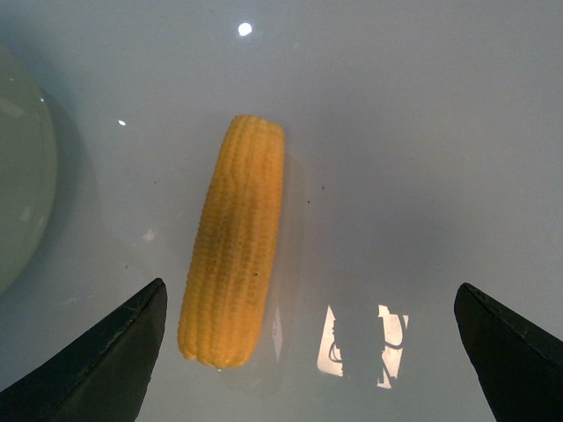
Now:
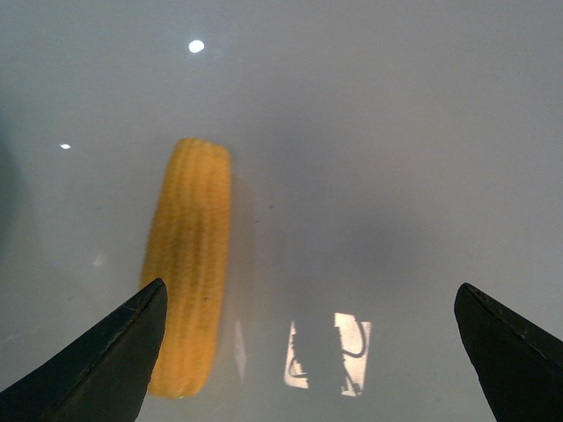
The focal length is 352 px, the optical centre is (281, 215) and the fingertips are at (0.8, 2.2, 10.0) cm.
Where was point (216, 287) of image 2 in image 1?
[266, 264]
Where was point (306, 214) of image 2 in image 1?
[355, 199]
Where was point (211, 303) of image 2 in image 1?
[260, 279]
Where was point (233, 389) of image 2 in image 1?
[269, 368]
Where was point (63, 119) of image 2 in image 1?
[124, 96]
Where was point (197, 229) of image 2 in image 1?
[250, 206]
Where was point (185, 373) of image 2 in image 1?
[233, 344]
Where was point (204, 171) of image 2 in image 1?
[259, 148]
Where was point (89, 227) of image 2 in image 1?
[145, 200]
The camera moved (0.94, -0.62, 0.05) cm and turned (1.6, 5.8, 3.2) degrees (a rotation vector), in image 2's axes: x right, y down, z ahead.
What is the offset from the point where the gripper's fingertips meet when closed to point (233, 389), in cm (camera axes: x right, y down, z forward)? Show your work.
In image 1: (269, 368)
Lens distortion: small
With the camera's turn undone = (269, 368) rotated by (-1.6, -5.8, -3.2) degrees = (242, 382)
Parallax in x = 242 - 233 = 9 px, too small to triangulate
Depth ~ 23.4 cm
Right of the camera = (x - centre x) * depth / focal length = (233 - 281) * 23.4 / 352 = -3.2 cm
Down from the camera = (y - centre y) * depth / focal length = (389 - 215) * 23.4 / 352 = 11.6 cm
Offset = (right, down, depth) - fingertips = (-3.2, 11.6, 23.4) - (0.8, 2.2, 10.0) = (-4.0, 9.4, 13.4) cm
Would the fingertips close on that exact spot? no
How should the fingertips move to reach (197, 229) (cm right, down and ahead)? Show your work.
In image 1: (250, 206)
Lens distortion: small
With the camera's turn undone = (250, 206) rotated by (-1.6, -5.8, -3.2) degrees = (213, 219)
Parallax in x = 213 - 197 = 16 px
Pixels from centre = 213 - 281 = -68 px
Depth = (focal length * move right - pixels from centre * move ahead) / parallax = (352 * 0.94 - (-68) * 0.05) / 16 = (330.88 - (-3.4)) / 16 = 334.28 / 16 = 20.9 cm
Right of the camera = (x - centre x) * depth / focal length = (197 - 281) * 20.9 / 352 = -5.0 cm
Down from the camera = (y - centre y) * depth / focal length = (229 - 215) * 20.9 / 352 = 0.8 cm
Offset = (right, down, depth) - fingertips = (-5.0, 0.8, 20.9) - (0.8, 2.2, 10.0) = (-5.8, -1.4, 10.9) cm
Would the fingertips close on that exact spot? no
